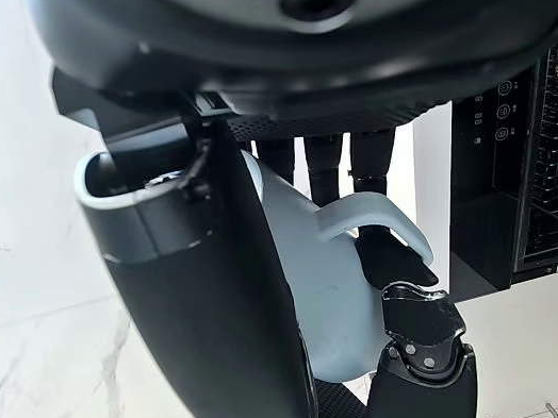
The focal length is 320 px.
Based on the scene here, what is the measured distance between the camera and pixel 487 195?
41.2 centimetres

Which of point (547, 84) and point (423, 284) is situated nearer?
point (423, 284)

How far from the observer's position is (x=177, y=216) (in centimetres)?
6.6

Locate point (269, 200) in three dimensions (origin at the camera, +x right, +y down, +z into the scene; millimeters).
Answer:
(-3, -3, 120)

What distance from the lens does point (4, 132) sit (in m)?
0.74

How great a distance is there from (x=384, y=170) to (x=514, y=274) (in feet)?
1.49

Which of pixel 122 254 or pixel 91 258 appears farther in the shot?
pixel 91 258

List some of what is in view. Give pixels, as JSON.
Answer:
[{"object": "handle", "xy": [370, 217]}]

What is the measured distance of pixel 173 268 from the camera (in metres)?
0.07

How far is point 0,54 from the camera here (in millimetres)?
678

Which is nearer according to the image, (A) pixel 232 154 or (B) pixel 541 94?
(A) pixel 232 154

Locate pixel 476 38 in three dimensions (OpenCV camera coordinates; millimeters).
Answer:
(31, -27, 53)

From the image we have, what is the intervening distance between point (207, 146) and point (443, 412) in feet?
0.52

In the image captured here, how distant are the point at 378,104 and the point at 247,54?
0.03m

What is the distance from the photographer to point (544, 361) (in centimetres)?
57.7

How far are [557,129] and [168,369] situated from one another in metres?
0.49

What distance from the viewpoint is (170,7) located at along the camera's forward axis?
4.8 cm

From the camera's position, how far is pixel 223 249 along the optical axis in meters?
0.07
